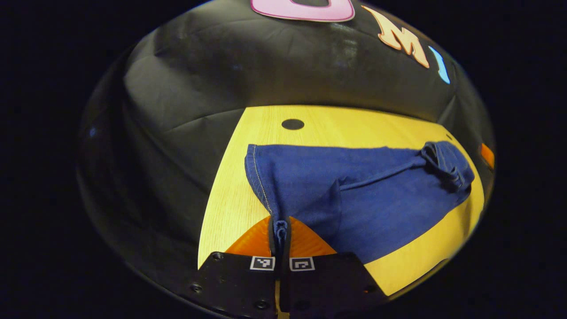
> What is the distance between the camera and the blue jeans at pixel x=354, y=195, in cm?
18 cm, roughly.
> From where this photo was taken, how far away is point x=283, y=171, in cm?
Roughly 21 cm.
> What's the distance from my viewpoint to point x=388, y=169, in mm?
213 mm.
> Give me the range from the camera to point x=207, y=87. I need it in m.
Depth: 0.32 m.
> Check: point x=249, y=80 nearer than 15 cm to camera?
No
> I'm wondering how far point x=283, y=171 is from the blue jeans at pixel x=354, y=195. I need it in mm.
That's roughly 114 mm.
